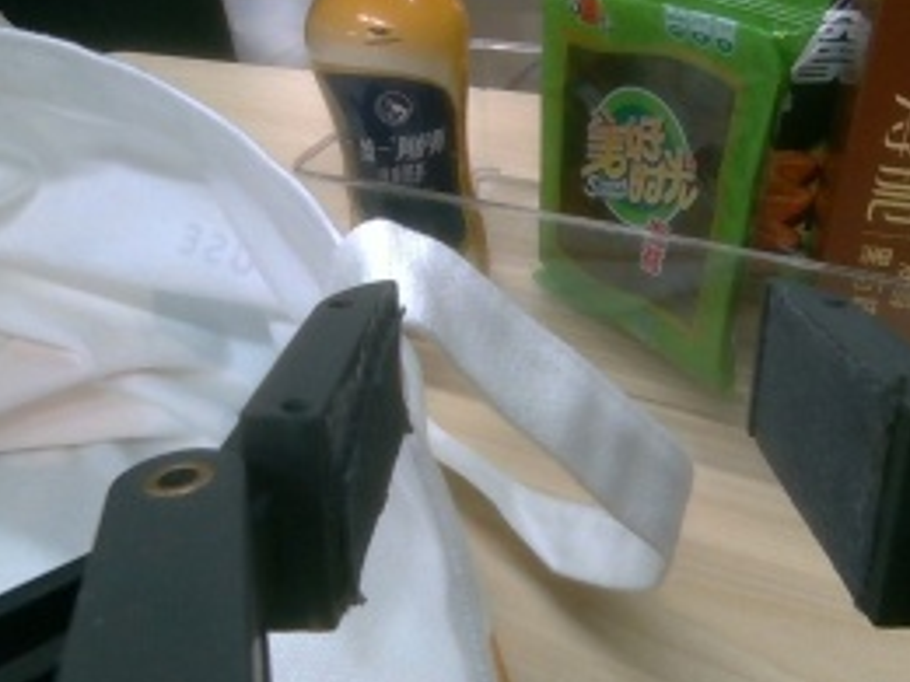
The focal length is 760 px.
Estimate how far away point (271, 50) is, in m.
2.49
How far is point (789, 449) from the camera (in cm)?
9.4
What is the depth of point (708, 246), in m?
0.24
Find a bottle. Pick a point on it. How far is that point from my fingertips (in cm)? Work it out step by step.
Where the fingertips would meet: pixel (570, 332), depth ≈ 11.2 cm
Bottle: pixel (383, 22), depth ≈ 25.5 cm
Ahead = object depth − fingertip depth = 25.5 − 11.2 = 14.3 cm
Right of the fingertips ≈ -5.1 cm
Down from the fingertips ≈ -9.6 cm
Straight-line distance = √(ahead² + right² + down²) = √(14.3² + (-5.1)² + (-9.6)²) = 18.0 cm
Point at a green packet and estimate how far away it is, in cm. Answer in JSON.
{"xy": [684, 5], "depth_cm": 23.2}
